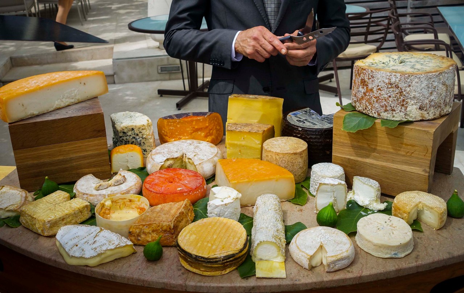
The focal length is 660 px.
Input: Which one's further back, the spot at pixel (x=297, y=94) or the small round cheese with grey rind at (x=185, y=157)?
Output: The more distant is the spot at pixel (x=297, y=94).
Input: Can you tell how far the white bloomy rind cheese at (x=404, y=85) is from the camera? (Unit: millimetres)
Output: Roughly 1584mm from the viewpoint.
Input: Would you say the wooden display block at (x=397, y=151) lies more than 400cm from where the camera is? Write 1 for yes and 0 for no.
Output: 0
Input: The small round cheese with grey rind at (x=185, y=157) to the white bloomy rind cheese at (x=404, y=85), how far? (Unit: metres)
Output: My estimate is 0.625m.
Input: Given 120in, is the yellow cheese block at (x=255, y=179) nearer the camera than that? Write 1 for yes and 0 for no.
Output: 1
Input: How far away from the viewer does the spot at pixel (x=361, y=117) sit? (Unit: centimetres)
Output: Roughly 167.8cm from the viewpoint.
